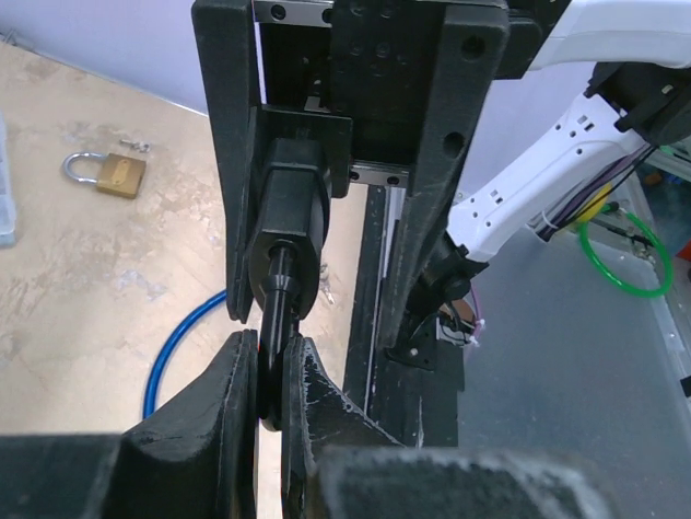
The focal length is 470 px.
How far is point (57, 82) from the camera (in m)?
0.725
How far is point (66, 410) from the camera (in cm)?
45.9
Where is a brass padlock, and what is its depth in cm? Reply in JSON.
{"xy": [117, 181], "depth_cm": 62.7}
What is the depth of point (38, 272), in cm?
53.4
